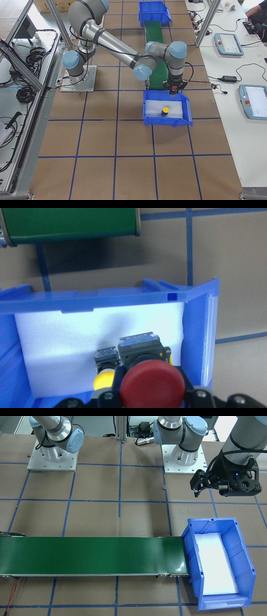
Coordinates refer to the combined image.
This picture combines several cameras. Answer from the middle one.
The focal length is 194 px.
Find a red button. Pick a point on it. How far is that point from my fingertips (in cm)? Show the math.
Where the fingertips would meet: pixel (148, 377), depth ≈ 16.0 cm
Red button: pixel (152, 380), depth ≈ 12.1 cm
Forward = object depth − fingertip depth = 12.1 − 16.0 = -3.9 cm
Right of the fingertips ≈ -0.1 cm
Down from the fingertips ≈ -1.2 cm
Distance = √(forward² + right² + down²) = √((-3.9)² + (-0.1)² + (-1.2)²) = 4.1 cm
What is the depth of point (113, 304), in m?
0.188
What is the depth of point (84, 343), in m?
0.307
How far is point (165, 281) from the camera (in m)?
0.331
